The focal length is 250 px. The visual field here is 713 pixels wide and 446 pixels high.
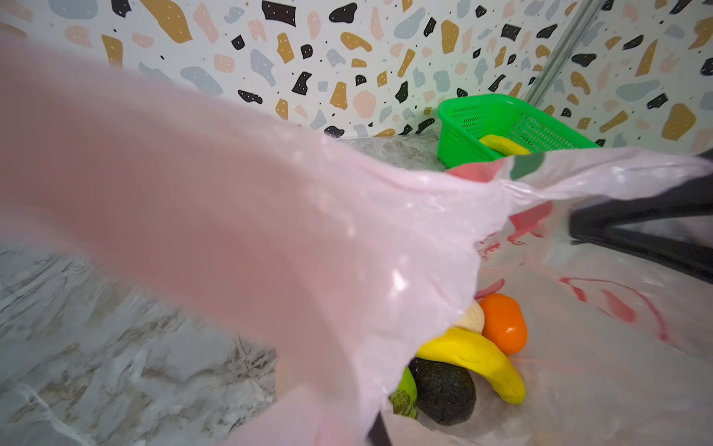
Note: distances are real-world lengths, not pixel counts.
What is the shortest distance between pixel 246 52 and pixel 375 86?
0.830 ft

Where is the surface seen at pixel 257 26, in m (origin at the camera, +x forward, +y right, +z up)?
(0.389, -0.148, 0.301)

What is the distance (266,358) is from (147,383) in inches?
4.51

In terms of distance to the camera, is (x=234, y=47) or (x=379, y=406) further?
(x=234, y=47)

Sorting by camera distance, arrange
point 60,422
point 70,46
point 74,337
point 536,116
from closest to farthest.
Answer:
point 60,422 → point 74,337 → point 70,46 → point 536,116

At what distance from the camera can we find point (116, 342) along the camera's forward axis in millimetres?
267

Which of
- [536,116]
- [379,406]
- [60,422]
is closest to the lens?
[379,406]

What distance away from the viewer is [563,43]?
60.5 cm

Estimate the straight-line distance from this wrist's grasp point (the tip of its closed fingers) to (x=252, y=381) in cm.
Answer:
22.1

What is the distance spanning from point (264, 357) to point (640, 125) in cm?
82.3

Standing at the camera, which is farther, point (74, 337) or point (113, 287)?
point (113, 287)

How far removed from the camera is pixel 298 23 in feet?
1.334

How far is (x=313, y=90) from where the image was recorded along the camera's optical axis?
490 mm

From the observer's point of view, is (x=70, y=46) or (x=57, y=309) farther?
(x=70, y=46)

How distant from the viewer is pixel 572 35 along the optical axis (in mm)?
587

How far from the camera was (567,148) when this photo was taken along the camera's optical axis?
0.521 metres

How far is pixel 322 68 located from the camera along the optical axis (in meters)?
0.469

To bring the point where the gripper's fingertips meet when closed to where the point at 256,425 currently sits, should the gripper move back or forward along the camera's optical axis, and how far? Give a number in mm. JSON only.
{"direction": "back", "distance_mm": 27}

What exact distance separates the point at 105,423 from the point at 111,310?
4.30 inches

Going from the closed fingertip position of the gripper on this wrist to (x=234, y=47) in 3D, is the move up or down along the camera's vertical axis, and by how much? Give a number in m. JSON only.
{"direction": "up", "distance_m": 0.325}

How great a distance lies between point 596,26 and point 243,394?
0.936 meters

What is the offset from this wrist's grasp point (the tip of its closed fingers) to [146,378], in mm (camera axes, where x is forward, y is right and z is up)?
(157, -209, -88)

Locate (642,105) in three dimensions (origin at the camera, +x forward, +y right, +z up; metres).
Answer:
(0.519, 0.605, 0.247)

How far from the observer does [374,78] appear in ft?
1.696

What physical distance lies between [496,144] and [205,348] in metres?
0.675

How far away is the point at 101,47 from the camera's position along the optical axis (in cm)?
34.3

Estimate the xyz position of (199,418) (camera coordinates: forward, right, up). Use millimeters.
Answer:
(240, -148, -168)
